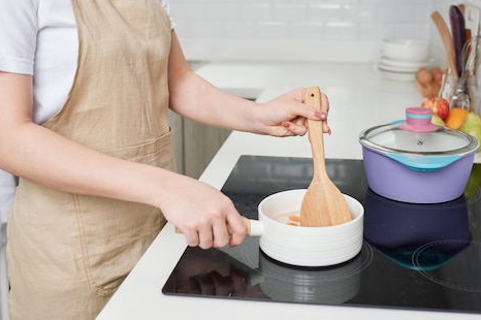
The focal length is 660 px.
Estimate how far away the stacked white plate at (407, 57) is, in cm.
246.3
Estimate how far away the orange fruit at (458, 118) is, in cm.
160.4
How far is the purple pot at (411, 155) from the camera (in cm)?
120.5
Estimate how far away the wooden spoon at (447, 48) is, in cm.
193.3
